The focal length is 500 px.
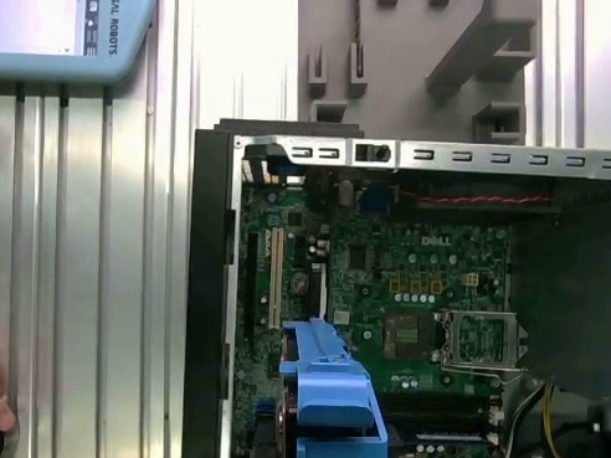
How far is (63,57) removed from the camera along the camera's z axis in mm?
423

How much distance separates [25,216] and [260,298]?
0.228 metres

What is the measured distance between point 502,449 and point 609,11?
1.380ft

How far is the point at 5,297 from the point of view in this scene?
0.432 meters

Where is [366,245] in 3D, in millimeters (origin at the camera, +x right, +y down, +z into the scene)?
(53, 15, 433)

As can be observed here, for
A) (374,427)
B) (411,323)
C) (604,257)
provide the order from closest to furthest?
1. (374,427)
2. (604,257)
3. (411,323)

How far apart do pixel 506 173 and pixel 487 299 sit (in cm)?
18.2

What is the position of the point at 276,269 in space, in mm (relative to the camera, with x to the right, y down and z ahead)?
(-25, 35, 416)

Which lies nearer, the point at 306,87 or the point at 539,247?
the point at 539,247

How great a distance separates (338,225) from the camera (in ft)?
1.418

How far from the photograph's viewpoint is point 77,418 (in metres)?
0.426

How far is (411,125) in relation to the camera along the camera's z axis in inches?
17.98

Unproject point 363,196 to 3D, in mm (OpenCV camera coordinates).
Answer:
(49, -27, 429)

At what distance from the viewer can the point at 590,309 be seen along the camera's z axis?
1.081ft

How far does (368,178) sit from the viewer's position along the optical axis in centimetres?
35.4

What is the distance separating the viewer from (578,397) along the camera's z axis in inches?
17.35

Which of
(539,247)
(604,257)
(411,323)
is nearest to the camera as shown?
(604,257)

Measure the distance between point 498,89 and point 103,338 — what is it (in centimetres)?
42.7

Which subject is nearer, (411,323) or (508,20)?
(508,20)

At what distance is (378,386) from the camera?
1.389 feet

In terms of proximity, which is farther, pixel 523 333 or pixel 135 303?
pixel 135 303

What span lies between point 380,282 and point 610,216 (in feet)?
0.590

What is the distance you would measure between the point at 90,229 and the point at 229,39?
216mm
